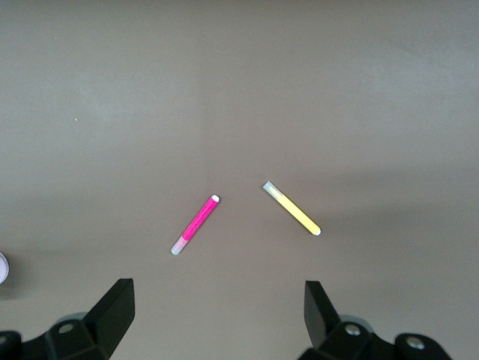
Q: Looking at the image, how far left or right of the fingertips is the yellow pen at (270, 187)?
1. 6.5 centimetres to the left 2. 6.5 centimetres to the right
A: 2
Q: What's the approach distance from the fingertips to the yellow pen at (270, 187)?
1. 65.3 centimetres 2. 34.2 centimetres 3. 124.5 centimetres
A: 2
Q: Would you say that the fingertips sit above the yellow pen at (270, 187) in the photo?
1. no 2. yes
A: 1
